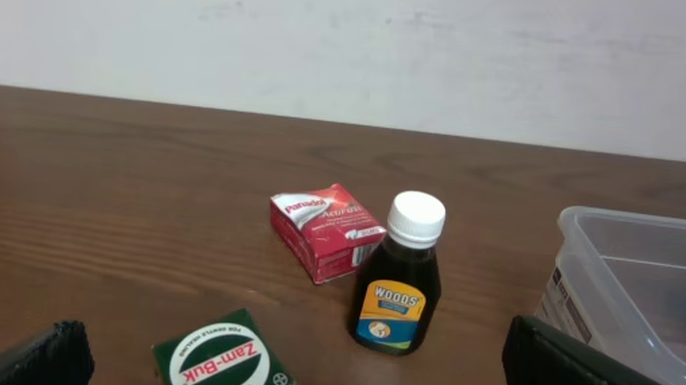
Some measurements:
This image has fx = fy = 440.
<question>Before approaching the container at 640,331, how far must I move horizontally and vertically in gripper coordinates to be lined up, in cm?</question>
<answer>Right by 15.7 centimeters, down by 7.0 centimeters.</answer>
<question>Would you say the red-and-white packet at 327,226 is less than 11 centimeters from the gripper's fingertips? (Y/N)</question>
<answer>N.</answer>
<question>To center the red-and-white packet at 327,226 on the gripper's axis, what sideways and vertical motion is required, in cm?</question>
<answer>Right by 3.2 centimeters, down by 11.1 centimeters.</answer>
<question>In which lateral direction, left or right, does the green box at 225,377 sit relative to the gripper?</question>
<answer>Left.</answer>
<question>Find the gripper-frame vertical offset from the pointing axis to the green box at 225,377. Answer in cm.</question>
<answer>Down by 12.8 centimeters.</answer>
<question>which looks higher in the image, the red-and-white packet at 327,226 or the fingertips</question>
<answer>The red-and-white packet at 327,226.</answer>
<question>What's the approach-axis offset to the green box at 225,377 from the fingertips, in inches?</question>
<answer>3.9 inches.</answer>
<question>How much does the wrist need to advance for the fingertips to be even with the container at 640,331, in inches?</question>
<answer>2.9 inches.</answer>
